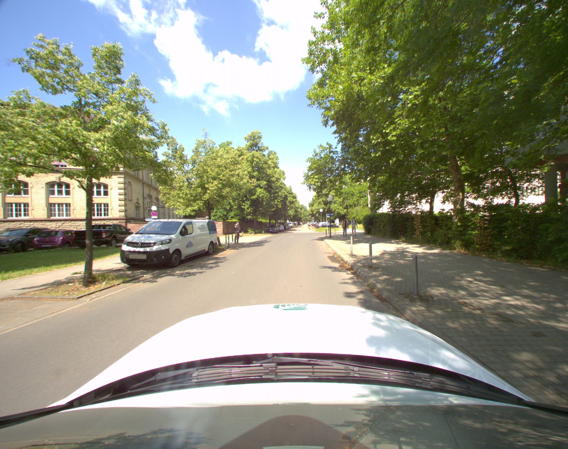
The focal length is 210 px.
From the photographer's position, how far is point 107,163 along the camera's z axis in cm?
577

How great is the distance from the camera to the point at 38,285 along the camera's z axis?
18.6 feet

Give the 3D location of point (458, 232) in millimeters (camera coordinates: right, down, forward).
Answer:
(8117, 449, 10092)

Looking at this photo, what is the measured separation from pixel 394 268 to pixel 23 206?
40.4 meters

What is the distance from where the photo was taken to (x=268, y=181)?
1317 inches

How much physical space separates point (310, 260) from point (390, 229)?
10612 mm

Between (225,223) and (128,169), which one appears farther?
(225,223)

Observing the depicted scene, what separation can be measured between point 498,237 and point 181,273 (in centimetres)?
1170

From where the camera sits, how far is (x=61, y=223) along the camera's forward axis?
23.9 metres

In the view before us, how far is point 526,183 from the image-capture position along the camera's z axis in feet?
94.9

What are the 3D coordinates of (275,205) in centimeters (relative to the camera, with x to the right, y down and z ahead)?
(-223, -314, 3863)

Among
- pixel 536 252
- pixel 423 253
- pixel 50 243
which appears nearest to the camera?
pixel 536 252

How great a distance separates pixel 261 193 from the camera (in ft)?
92.7

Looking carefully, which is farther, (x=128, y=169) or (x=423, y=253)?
(x=423, y=253)

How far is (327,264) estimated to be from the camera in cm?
787

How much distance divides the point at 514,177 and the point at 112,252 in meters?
40.2

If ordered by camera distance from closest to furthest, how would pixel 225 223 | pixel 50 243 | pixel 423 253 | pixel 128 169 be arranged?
pixel 128 169 → pixel 423 253 → pixel 50 243 → pixel 225 223

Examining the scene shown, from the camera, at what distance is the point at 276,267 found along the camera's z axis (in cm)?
743

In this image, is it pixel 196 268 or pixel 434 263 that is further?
pixel 196 268

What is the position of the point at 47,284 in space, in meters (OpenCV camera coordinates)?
(-6.53, 1.63, 5.78)

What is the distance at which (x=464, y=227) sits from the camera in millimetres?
9745

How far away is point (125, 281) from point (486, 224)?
536 inches

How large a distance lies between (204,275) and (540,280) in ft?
27.5
